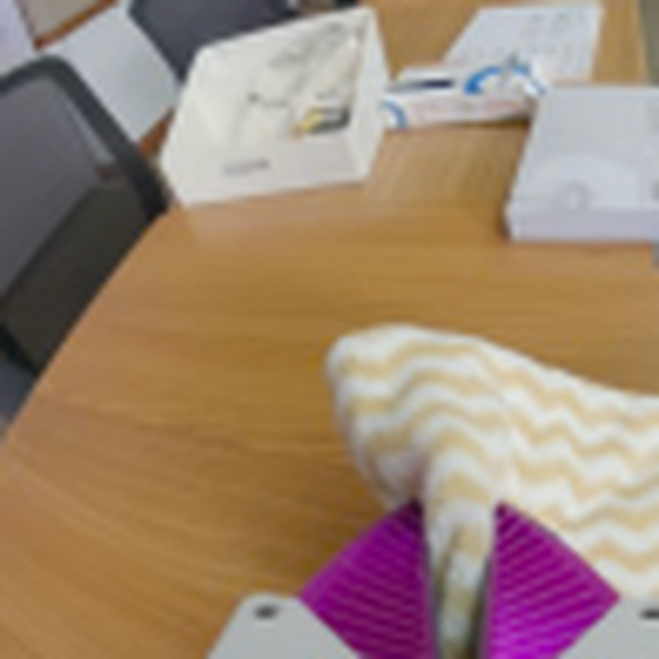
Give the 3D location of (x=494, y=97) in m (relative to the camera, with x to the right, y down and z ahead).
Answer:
(0.151, -0.223, 0.517)

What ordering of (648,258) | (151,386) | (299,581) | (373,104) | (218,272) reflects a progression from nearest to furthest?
(299,581), (648,258), (151,386), (218,272), (373,104)

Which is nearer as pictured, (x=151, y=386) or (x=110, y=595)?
(x=110, y=595)

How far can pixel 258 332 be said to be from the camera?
43.3 centimetres

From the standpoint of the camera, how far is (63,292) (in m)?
0.978

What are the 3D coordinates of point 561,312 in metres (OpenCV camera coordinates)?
(0.144, -0.009, 0.347)

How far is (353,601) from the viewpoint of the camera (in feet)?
0.396

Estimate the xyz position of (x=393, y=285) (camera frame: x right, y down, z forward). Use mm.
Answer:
(45, -31, 417)

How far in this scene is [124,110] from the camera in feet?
9.265

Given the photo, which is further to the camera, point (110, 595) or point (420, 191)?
point (420, 191)

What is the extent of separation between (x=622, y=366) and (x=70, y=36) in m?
2.952

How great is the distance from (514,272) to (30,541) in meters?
0.401

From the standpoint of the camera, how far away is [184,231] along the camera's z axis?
574mm

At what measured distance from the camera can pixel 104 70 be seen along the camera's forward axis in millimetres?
2654

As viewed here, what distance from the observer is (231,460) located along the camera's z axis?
14.13 inches

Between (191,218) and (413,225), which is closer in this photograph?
(413,225)

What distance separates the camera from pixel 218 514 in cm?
33.4

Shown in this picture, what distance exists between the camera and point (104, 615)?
1.005 ft

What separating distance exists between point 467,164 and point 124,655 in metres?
0.464

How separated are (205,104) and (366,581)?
594 mm

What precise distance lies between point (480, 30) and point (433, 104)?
0.876ft

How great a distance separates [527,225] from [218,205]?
0.329 metres

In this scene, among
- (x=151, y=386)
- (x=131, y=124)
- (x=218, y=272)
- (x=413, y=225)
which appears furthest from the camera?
(x=131, y=124)
